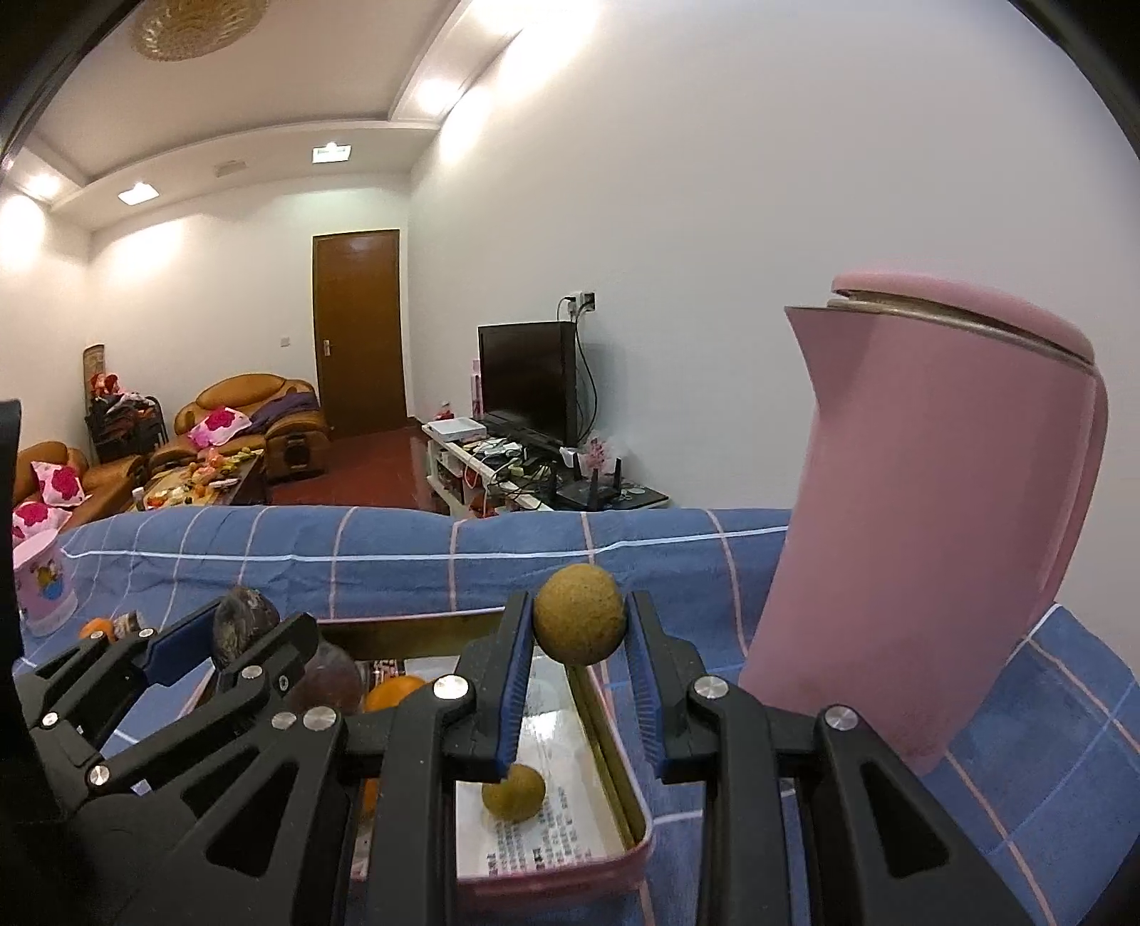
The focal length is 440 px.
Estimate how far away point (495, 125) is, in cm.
184.9
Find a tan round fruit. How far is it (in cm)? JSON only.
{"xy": [579, 615], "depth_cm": 10.7}
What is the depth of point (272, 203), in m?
2.744
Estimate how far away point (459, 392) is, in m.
2.909
